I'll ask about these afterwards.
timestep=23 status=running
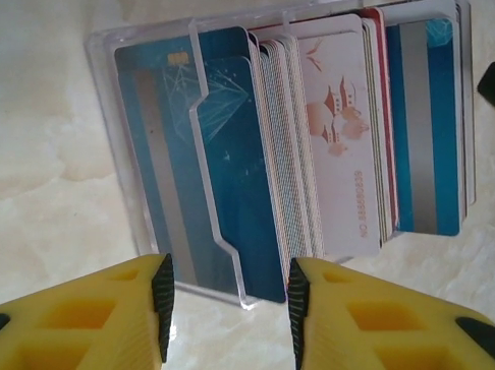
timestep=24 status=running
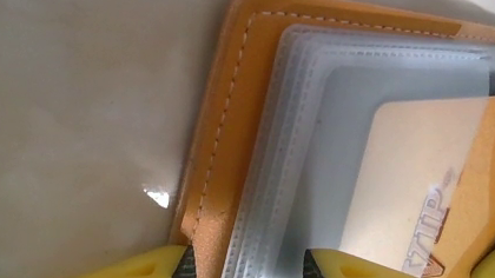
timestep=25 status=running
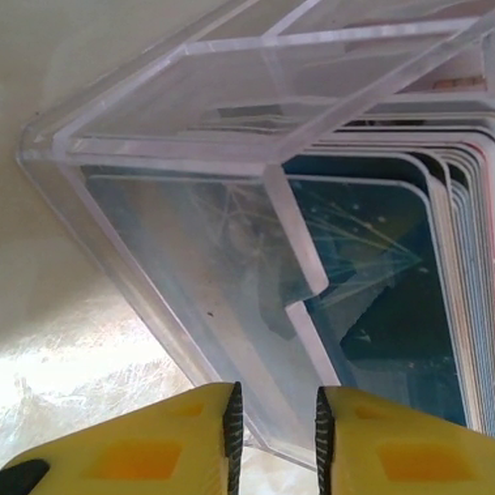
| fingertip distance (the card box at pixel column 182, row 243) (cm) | 3.7 |
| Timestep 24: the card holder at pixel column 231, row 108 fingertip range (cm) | 3.6 |
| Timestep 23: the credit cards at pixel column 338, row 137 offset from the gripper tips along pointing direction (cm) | 5.5 |
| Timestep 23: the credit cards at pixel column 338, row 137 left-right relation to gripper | right |
